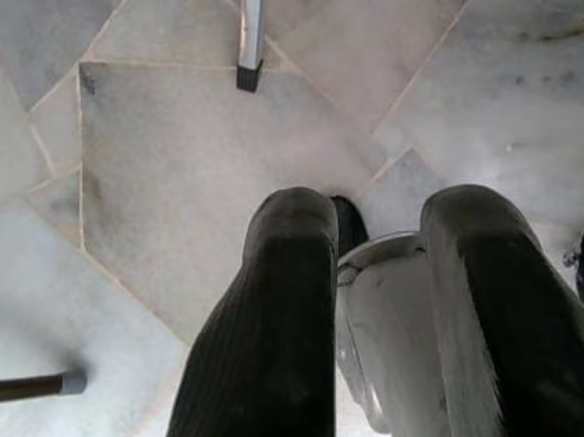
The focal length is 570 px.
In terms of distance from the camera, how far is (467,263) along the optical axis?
7.2 cm

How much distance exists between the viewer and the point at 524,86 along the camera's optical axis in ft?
2.023

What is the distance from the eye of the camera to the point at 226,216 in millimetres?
643

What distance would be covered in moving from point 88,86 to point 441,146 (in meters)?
0.402

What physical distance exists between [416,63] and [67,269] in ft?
1.494

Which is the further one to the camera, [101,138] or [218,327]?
[101,138]

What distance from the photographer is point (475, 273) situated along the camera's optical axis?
70 millimetres

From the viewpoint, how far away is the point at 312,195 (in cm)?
9.4

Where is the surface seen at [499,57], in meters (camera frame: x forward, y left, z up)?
(0.615, -0.238, 0.185)

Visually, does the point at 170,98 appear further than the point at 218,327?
Yes

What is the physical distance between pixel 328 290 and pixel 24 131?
2.154 ft

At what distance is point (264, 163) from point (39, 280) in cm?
28.2

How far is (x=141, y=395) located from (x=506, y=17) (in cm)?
60.1

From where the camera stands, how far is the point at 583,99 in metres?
0.615

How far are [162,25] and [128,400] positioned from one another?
0.425 meters

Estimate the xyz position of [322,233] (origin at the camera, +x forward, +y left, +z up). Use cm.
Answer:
(7.8, -0.4, -0.2)

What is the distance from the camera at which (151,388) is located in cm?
66.5

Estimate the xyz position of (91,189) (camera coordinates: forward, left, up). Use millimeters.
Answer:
(646, 223, 33)

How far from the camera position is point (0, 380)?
1.983ft

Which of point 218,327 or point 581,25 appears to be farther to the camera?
point 581,25

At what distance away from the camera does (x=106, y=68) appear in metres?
0.634
